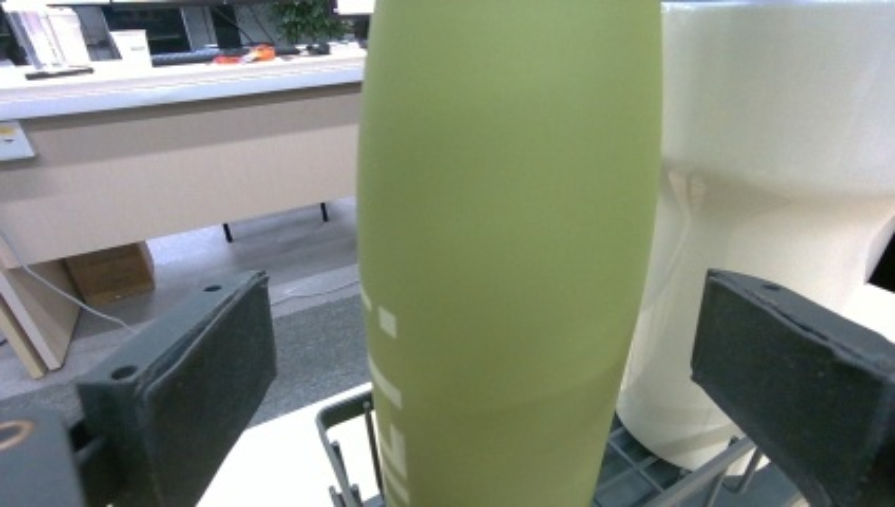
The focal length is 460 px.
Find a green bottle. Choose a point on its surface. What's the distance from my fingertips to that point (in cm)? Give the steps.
Where the fingertips would meet: pixel (486, 283), depth ≈ 11.4 cm
Green bottle: pixel (511, 125), depth ≈ 7.4 cm
Forward = object depth - fingertip depth = 7.4 - 11.4 = -4.0 cm
Right of the fingertips ≈ 0.1 cm
Down from the fingertips ≈ -2.8 cm
Distance = sqrt(forward^2 + right^2 + down^2) = sqrt((-4.0)^2 + 0.1^2 + (-2.8)^2) = 4.9 cm
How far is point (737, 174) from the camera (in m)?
0.14
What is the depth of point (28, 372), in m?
1.26
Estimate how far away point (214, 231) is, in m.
2.04
